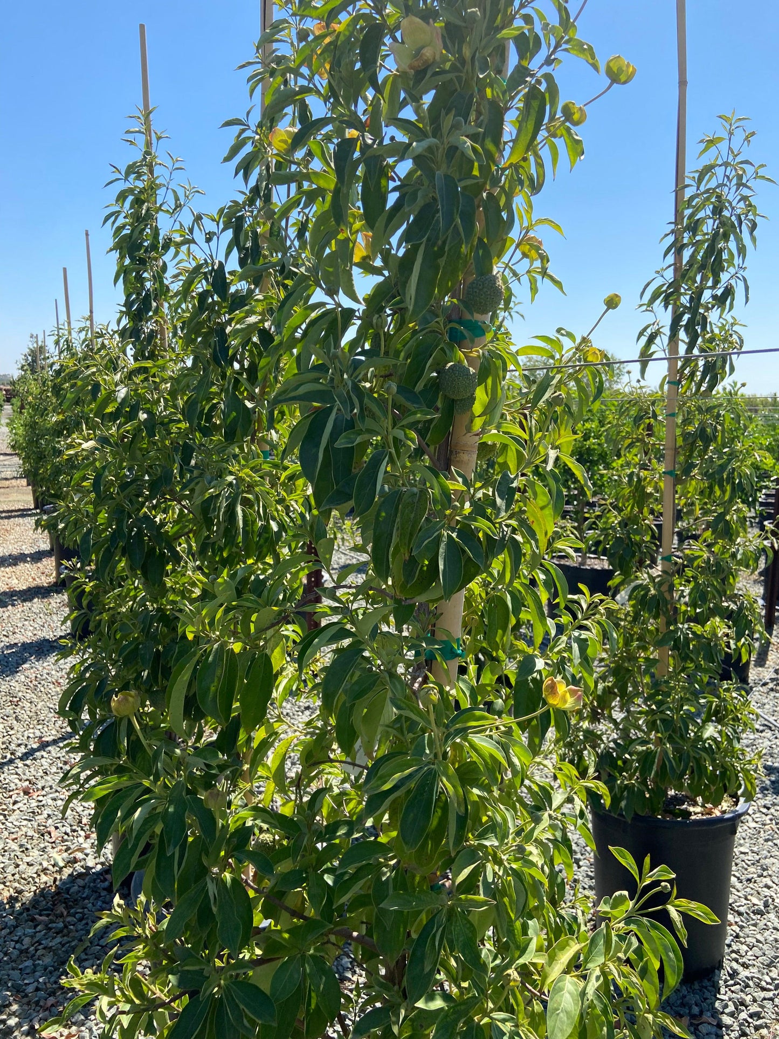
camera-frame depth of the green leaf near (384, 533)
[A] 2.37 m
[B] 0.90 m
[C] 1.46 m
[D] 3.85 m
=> C
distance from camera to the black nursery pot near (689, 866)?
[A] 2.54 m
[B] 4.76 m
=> A
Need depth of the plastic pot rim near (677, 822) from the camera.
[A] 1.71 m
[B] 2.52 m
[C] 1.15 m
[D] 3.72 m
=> B
